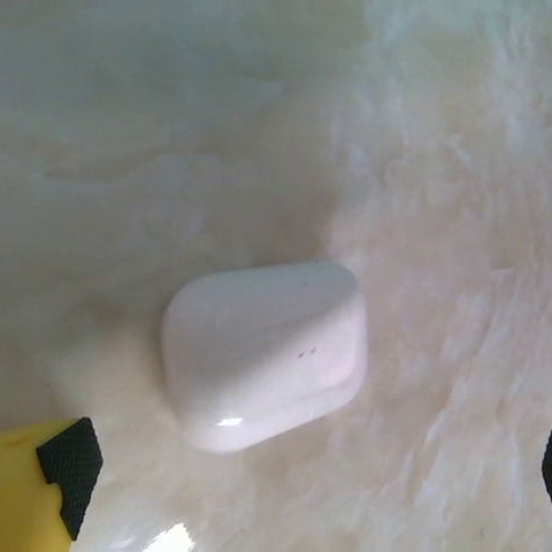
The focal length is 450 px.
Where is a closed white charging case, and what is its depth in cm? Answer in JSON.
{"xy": [263, 351], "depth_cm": 10.9}
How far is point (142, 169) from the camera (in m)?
0.110
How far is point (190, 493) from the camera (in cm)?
11.9
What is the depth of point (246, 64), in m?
0.128
